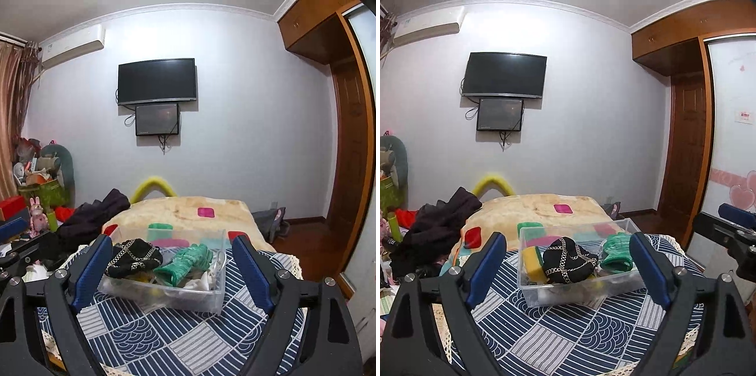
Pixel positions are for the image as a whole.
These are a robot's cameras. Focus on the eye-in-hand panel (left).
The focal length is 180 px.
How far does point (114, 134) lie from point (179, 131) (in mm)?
632

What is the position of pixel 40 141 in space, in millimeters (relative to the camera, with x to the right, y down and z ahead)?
(-1730, -573, 1539)

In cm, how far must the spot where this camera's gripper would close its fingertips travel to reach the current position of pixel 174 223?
62.8

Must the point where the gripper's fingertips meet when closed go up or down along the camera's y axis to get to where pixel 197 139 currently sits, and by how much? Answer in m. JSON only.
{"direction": "up", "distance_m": 0.490}

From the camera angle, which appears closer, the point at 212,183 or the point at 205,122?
the point at 205,122

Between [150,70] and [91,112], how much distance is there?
0.728 metres

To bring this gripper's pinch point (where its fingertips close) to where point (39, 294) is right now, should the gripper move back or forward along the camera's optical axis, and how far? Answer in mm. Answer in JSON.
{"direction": "back", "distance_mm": 76}

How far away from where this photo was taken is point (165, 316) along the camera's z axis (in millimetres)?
247

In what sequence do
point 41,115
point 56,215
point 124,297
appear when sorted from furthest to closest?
point 41,115
point 56,215
point 124,297

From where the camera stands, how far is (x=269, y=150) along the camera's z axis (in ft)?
5.422

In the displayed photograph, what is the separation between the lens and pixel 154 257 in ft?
1.059

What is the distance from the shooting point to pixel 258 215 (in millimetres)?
1692

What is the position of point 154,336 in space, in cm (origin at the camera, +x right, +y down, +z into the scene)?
(-4.7, 23.6, 20.8)

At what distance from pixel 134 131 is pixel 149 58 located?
77.3 centimetres

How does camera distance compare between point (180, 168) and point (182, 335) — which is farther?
point (180, 168)

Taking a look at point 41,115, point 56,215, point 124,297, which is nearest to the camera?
point 124,297

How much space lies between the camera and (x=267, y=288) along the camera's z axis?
0.073 meters

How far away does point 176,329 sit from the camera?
0.223 m

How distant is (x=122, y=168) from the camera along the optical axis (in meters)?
1.670

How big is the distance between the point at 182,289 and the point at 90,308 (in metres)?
0.193

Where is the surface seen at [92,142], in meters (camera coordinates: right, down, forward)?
(-0.955, -0.471, 1.588)

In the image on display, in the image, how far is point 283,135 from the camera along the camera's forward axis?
1607 millimetres

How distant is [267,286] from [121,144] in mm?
1740

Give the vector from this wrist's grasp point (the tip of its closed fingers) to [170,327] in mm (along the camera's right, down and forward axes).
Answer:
(-11, 188, 99)

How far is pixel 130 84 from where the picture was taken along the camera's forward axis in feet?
4.562

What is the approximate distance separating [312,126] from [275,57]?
0.856 m
